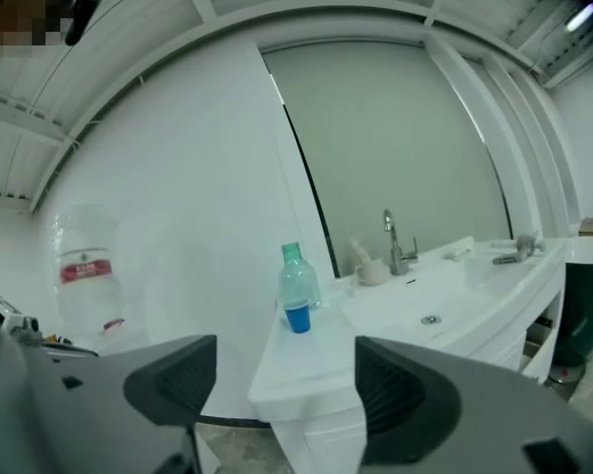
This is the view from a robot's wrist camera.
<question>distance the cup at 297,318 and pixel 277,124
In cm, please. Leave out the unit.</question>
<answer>83.0</answer>
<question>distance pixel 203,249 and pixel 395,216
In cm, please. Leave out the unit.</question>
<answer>96.9</answer>
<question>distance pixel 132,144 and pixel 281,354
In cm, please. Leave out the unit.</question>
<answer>147.1</answer>
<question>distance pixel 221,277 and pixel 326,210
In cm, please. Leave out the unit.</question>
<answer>58.8</answer>
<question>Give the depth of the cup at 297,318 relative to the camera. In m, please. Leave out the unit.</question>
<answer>0.400</answer>
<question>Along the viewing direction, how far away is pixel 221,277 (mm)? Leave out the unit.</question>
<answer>708</answer>
